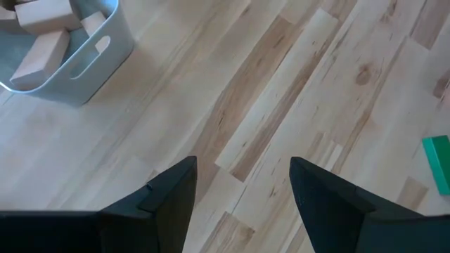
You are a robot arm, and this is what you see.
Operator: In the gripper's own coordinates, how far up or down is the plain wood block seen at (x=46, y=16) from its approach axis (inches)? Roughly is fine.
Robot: Up by 4 in
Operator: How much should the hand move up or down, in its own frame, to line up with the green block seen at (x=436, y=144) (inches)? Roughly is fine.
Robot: Down by 3 in
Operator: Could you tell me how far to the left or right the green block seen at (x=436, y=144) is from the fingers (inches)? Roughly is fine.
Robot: Right by 11 in
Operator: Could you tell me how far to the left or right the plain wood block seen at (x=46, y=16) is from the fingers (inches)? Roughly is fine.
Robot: Left by 9 in
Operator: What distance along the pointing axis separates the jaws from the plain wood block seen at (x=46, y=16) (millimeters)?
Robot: Approx. 207 mm
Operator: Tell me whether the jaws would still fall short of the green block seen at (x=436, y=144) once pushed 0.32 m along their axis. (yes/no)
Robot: No
